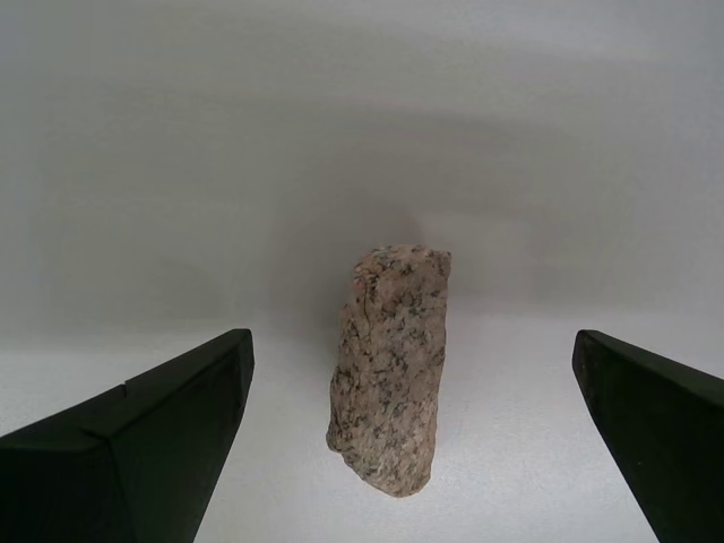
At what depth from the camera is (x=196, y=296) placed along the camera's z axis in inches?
5.04

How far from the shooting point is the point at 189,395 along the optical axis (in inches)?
3.00

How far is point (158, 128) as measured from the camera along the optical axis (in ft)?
0.403

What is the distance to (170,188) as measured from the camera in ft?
0.409

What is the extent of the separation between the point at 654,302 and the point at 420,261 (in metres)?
0.091

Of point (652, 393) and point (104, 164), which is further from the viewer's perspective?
point (104, 164)

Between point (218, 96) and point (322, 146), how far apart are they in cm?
3.2

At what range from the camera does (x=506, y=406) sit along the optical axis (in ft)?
0.454

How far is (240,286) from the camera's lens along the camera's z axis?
0.422ft

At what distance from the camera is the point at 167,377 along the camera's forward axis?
0.077 meters

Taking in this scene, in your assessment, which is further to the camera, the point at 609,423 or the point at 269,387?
the point at 269,387

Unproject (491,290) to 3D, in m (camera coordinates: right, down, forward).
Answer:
(0.036, 0.005, 0.134)

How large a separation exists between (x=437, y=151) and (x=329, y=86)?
0.117ft

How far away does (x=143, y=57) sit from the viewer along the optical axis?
12.1 centimetres

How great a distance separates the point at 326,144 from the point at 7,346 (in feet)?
0.355

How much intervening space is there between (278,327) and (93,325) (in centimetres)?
5.3

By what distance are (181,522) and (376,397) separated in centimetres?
4.2

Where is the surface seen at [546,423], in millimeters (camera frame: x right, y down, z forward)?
(55, 47, 140)

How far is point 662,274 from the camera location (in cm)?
13.8

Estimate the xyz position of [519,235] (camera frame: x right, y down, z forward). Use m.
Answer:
(0.044, -0.012, 0.134)
